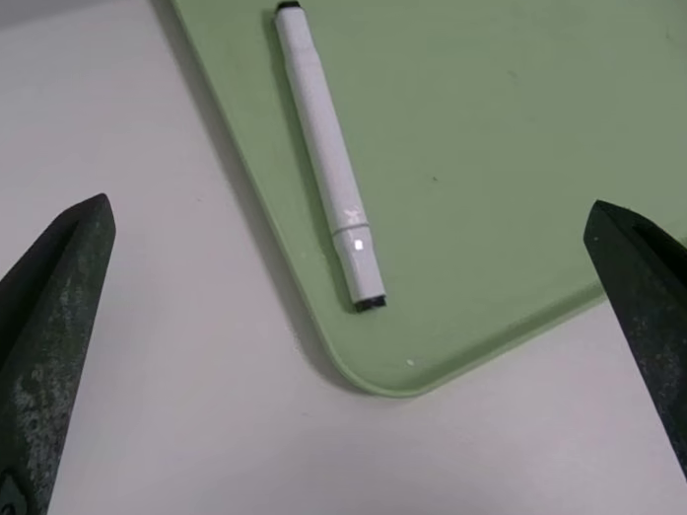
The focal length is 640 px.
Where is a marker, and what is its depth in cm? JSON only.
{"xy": [324, 140], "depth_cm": 29.0}
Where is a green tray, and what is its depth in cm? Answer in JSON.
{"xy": [583, 46], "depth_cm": 35.6}
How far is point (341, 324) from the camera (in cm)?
28.3
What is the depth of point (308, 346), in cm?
28.0
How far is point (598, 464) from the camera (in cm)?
29.3
